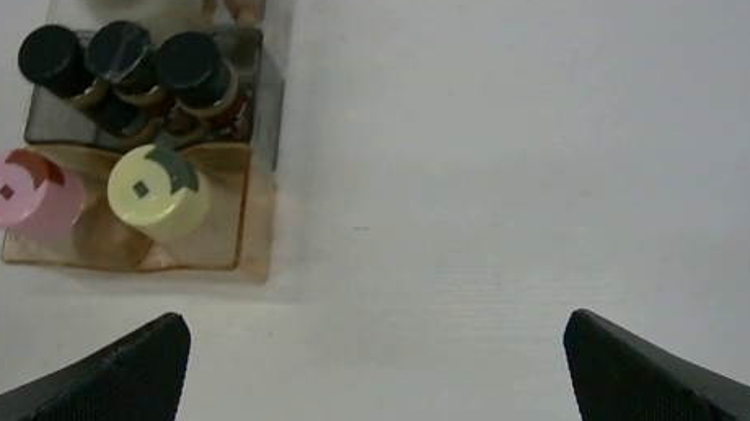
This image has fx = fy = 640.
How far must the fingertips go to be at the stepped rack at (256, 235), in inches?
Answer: 10.7 inches.
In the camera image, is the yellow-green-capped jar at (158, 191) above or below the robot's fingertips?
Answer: Above.
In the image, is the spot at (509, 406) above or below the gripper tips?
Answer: Below.
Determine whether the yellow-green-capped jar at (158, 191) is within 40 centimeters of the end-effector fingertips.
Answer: Yes.
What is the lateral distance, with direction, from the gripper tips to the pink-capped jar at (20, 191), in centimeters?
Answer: 20.3 centimeters to the left.
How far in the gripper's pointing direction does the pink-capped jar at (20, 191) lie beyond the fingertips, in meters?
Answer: 0.166 meters.
